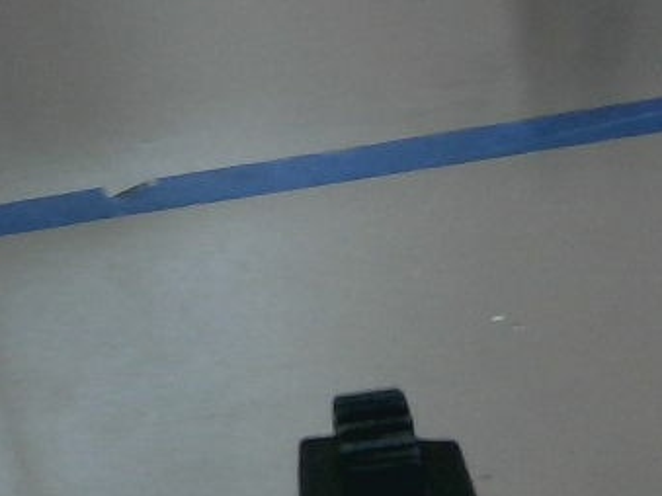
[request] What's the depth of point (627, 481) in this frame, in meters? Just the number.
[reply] 0.298
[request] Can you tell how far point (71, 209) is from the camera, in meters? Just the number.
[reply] 0.272
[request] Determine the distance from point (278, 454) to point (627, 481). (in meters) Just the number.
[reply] 0.112
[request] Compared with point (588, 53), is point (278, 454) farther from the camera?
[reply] yep
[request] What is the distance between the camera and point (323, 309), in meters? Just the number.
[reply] 0.280
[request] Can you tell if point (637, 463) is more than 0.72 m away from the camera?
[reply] nope
